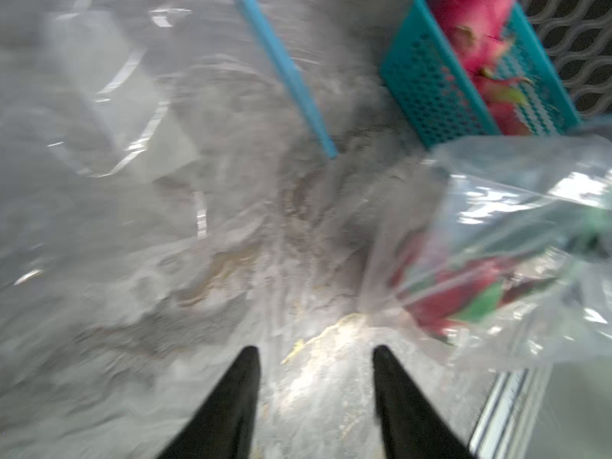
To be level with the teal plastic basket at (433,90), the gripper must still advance 11.3 inches.
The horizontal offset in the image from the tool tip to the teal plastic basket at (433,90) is 5.5 inches to the right.
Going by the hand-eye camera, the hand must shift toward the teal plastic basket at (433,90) up.
